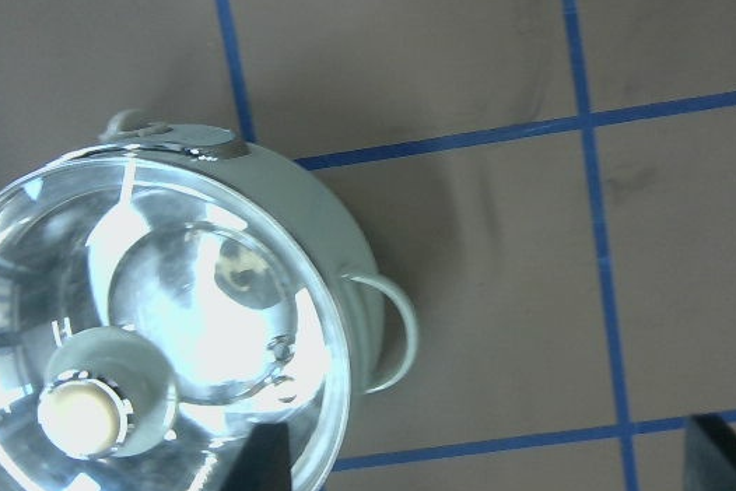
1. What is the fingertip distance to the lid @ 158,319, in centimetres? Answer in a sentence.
The Euclidean distance from the gripper fingertips to the lid @ 158,319 is 31.4 cm.
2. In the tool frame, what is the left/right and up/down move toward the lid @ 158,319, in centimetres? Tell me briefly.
Move 18.7 cm left and 4.5 cm down.
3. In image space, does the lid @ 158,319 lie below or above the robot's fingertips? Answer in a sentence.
The lid @ 158,319 appears above the robot's fingertips in the photo.
